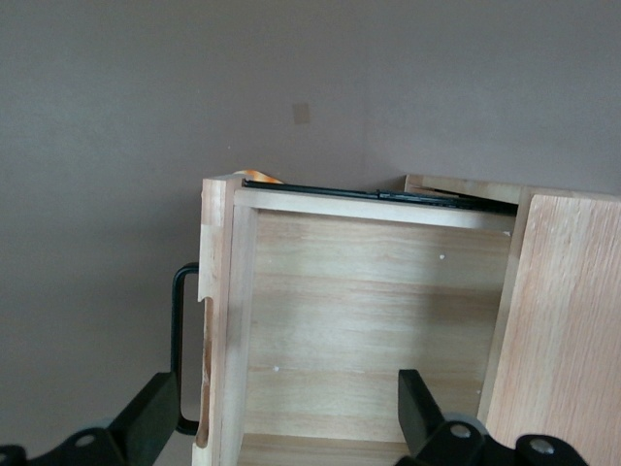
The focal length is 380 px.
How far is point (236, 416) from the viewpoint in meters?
0.37

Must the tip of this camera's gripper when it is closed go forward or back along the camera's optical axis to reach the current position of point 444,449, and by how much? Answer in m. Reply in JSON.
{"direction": "back", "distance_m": 0.068}

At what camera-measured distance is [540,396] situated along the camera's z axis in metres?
0.29

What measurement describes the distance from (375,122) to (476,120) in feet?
0.51

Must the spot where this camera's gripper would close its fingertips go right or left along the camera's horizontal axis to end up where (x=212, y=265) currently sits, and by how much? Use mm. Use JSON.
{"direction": "left", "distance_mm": 63}

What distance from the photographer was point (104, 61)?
0.54 m

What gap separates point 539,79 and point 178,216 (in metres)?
0.58

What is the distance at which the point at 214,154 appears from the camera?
566 millimetres

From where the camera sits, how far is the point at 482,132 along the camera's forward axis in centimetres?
57.3

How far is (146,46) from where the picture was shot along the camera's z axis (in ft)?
1.75

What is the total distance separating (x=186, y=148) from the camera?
1.846ft

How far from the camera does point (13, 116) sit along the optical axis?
0.55m

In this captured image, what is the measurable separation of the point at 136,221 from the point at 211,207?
37.2 centimetres

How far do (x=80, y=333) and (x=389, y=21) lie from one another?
2.240ft

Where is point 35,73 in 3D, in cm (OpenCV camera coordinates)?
(-39.8, -23.6, 53.5)

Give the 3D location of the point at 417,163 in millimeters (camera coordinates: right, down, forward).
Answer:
(160, -115, 579)

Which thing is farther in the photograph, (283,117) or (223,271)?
(283,117)

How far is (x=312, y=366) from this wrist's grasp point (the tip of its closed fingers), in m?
0.26

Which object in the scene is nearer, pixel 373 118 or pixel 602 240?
pixel 602 240

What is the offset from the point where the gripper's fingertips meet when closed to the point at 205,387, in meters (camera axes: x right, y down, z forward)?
(-0.078, 0.072, 0.148)

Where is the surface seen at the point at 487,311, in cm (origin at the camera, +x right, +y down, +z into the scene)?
(18.5, 7.7, 39.8)

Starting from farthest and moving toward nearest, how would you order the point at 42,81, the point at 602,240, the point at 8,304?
the point at 8,304 → the point at 42,81 → the point at 602,240

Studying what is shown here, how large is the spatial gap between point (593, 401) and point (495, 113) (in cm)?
42.5

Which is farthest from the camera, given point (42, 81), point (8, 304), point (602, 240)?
point (8, 304)

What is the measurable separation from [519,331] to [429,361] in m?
0.15

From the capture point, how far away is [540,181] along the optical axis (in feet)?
1.94
